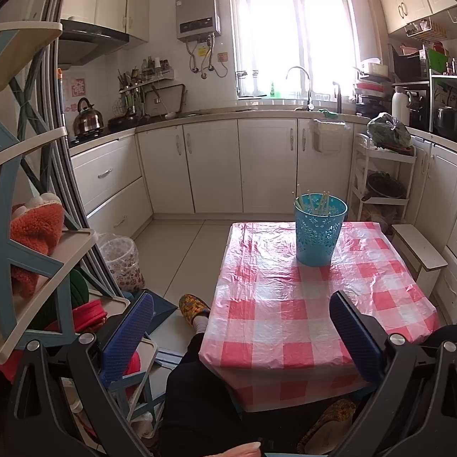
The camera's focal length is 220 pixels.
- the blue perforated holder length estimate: 195 millimetres
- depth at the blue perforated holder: 480 millimetres
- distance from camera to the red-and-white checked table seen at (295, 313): 425 millimetres
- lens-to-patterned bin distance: 925 millimetres
